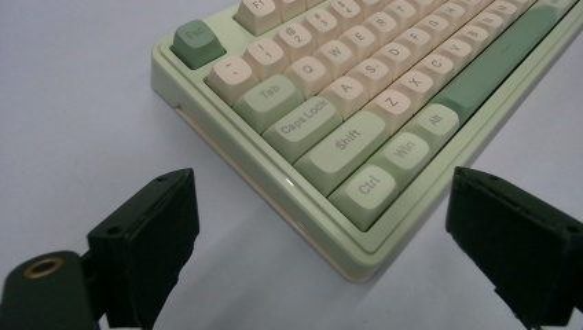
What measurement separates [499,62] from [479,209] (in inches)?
4.48

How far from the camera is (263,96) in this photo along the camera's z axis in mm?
125

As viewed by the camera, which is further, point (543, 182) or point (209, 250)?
point (543, 182)

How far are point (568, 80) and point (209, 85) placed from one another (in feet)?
0.72

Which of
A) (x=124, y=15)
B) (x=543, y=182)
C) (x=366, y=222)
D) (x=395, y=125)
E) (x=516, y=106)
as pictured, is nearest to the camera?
(x=366, y=222)

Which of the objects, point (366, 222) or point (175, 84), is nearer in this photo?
point (366, 222)

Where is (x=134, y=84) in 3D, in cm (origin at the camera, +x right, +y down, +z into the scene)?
(-8.9, -4.6, 16.9)

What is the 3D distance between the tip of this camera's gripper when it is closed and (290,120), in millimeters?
29

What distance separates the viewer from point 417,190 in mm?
115

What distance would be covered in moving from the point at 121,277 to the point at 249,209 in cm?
7.4

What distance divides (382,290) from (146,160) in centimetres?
12.1

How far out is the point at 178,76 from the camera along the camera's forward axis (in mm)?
135

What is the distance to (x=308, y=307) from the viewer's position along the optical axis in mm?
112

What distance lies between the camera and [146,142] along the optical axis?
0.489 feet

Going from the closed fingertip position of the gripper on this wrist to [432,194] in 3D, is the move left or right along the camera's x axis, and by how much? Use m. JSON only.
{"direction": "right", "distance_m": 0.045}

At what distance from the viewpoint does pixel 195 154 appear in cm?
14.6

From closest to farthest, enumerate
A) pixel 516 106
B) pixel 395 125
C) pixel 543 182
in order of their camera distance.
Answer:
pixel 395 125 < pixel 543 182 < pixel 516 106

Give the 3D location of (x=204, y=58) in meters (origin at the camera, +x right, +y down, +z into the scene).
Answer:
(-0.040, -0.049, 0.137)

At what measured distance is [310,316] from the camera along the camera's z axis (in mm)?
110

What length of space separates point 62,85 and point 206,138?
0.313 ft

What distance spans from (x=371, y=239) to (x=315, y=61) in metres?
0.08

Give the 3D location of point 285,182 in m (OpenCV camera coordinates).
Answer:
(-0.002, 0.007, 0.114)

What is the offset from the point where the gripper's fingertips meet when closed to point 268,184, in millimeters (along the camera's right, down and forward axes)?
(-19, 2, 9)

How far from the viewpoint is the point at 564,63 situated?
7.72 inches

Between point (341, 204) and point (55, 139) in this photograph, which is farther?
point (55, 139)

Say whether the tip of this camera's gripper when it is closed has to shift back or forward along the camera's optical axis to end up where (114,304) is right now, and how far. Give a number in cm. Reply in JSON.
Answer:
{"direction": "back", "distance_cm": 5.0}

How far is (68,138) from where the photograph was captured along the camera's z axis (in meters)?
0.15
